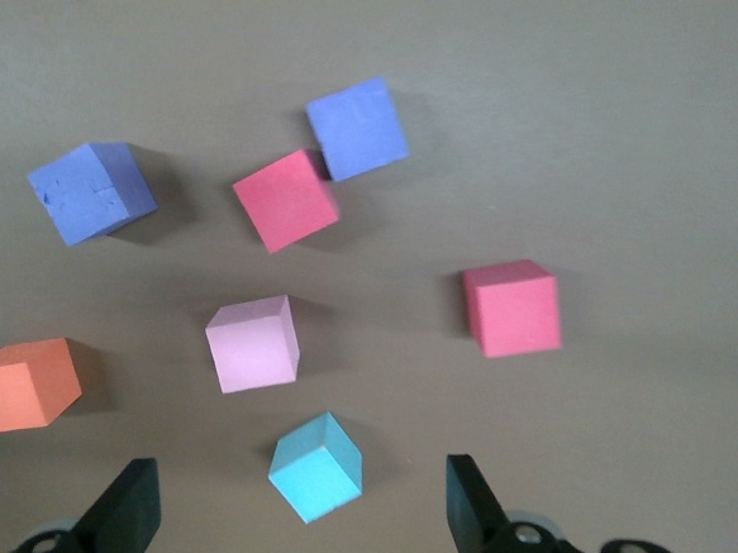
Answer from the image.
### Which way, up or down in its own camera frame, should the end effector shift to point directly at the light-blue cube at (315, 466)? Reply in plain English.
To face the light-blue cube at (315, 466) head-on, the arm should shift in its camera frame down.

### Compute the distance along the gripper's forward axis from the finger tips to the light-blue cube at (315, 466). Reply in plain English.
The axial distance from the jaws to the light-blue cube at (315, 466) is 25.2 cm.

